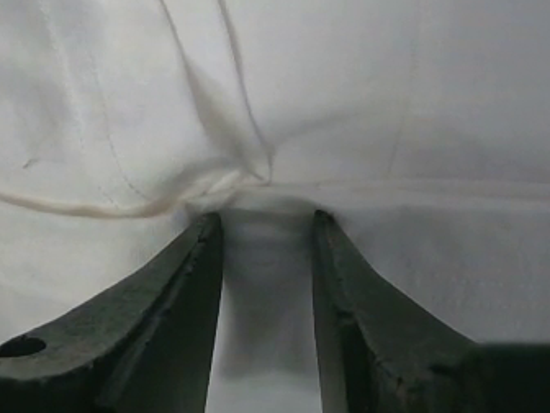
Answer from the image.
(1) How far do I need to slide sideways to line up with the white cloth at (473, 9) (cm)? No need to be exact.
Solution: right by 4 cm
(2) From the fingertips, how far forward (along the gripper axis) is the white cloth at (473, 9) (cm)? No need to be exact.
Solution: 3 cm
